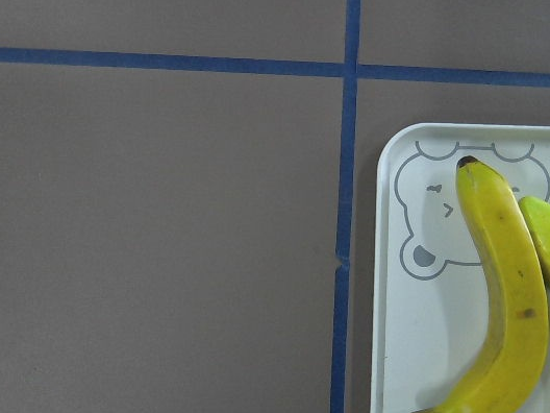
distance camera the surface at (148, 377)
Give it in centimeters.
~34.7 centimeters
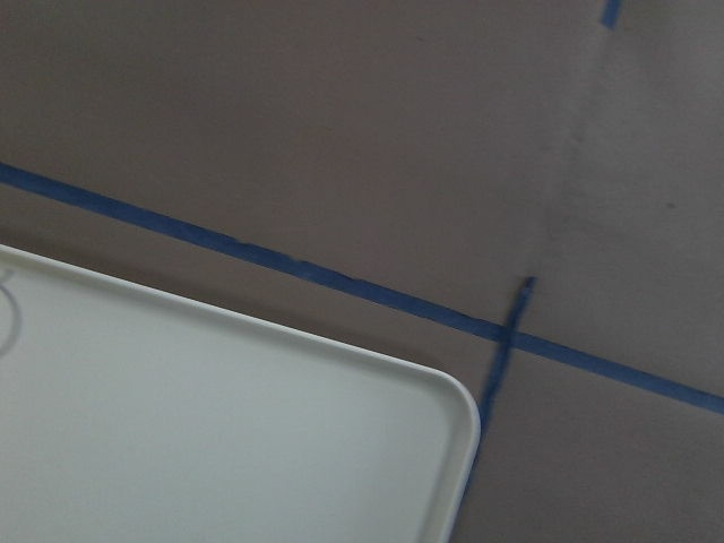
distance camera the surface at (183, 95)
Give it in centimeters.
~28.6 centimeters
